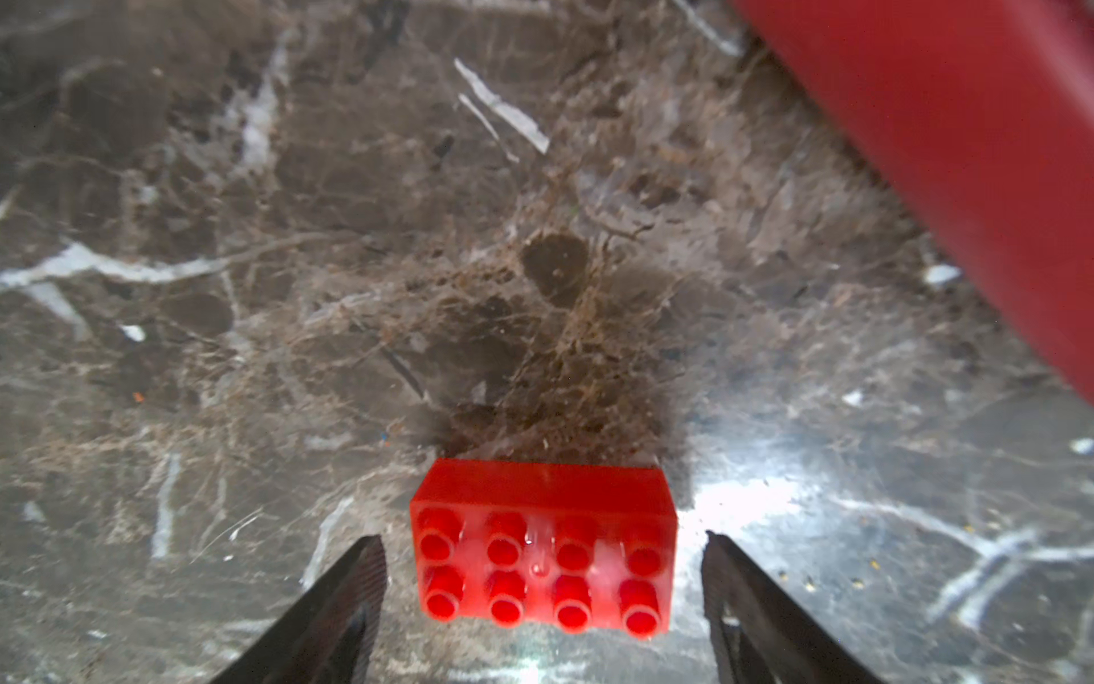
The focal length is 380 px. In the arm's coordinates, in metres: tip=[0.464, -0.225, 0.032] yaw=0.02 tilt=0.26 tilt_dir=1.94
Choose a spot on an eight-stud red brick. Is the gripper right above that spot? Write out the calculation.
Eight-stud red brick: at (545, 556)
Where the gripper would land: (543, 559)
Error right in the image ≈ 0.001 m
Error up in the image ≈ 0.004 m
Image right, in the arm's axes = (cos(yaw), sin(yaw)) = (cos(0.02), sin(0.02)) = (1.000, 0.020)
Image up, in the arm's axes = (-sin(yaw), cos(yaw)) = (-0.020, 1.000)
Move = error right × image right + error up × image up = 0.001 × (1.000, 0.020) + 0.004 × (-0.020, 1.000) = (0.001, 0.004) m
Target = tip + move = (0.464, -0.225) + (0.001, 0.004) = (0.465, -0.221) m
Distance to move = √(0.001² + 0.004²) = 0.004 m
Lined up (within 0.02 m)? 0.004 < 0.02, so yes
